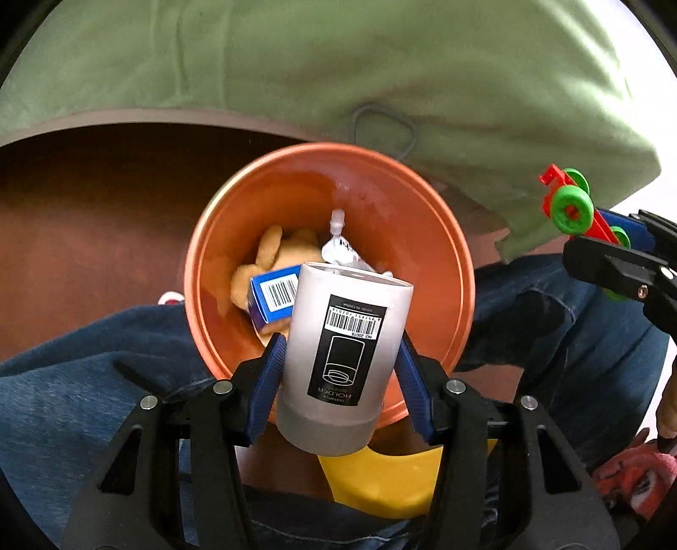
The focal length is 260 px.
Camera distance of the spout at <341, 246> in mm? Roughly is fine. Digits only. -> 309
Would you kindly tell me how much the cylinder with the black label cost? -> I'm sorry, but I can't tell its price from the photo.
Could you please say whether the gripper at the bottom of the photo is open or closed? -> Partly open, around the cylinder.
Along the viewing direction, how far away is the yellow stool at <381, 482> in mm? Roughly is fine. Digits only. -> 229
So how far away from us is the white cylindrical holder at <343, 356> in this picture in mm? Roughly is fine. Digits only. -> 85
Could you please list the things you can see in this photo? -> I can see a round orange container with a tan plush toy and a blue box inside, a whitish cylinder with a black label, green fabric, blue jeans, a yellow object, a colourful toy with green wheels, and black gripper parts.
